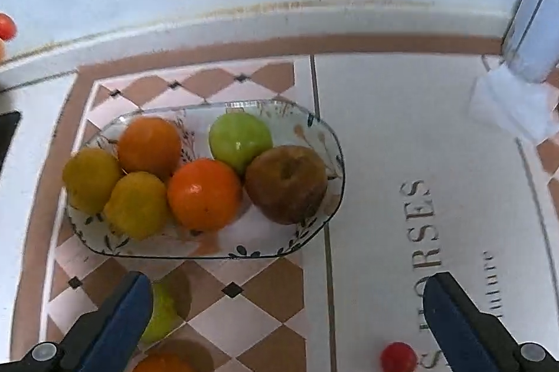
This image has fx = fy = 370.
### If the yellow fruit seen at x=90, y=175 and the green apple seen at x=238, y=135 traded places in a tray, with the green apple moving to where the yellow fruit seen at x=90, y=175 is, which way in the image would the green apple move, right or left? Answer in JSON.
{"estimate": "left"}

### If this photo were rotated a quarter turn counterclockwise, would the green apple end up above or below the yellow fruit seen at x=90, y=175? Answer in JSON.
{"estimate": "above"}

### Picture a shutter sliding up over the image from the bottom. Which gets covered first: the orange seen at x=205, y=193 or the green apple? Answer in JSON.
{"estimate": "the orange"}

